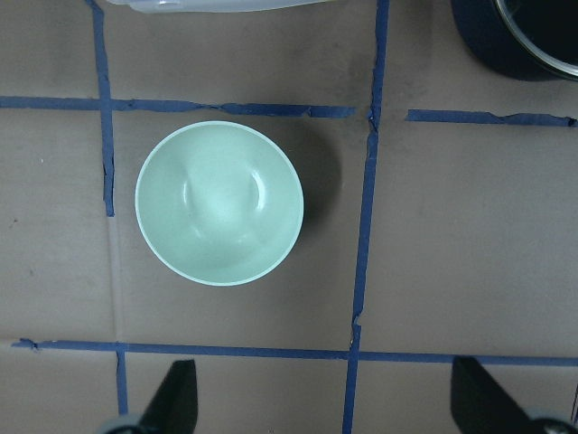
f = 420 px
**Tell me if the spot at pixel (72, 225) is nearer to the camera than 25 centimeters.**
No

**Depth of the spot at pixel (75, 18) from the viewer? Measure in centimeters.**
35 centimeters from the camera.

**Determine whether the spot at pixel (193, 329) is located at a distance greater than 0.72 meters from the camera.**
No

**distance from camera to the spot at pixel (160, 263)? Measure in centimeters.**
I'd say 40 centimeters.

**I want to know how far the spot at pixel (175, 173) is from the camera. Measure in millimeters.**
About 362 millimeters from the camera.

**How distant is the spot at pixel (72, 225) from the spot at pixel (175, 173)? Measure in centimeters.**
I'd say 12 centimeters.

